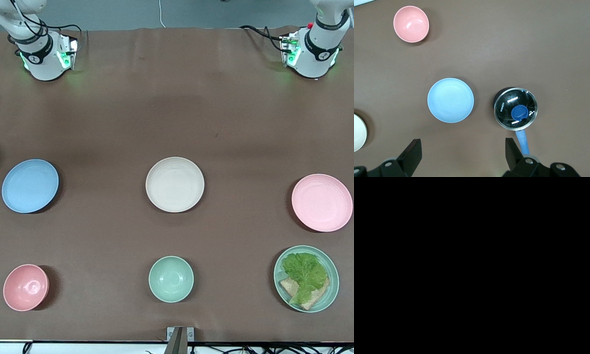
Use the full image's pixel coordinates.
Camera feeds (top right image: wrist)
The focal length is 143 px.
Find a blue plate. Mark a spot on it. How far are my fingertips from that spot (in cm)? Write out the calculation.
Where the fingertips would meet: at (463, 141), depth ≈ 16.4 cm
Blue plate: at (451, 100), depth ≈ 63.9 cm
Forward = object depth − fingertip depth = 63.9 − 16.4 = 47.5 cm
Right of the fingertips ≈ -8.7 cm
Down from the fingertips ≈ -0.9 cm
Straight-line distance = √(forward² + right² + down²) = √(47.5² + (-8.7)² + (-0.9)²) = 48.3 cm
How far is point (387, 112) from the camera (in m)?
0.652
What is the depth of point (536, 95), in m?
0.638
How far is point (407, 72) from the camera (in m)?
0.628
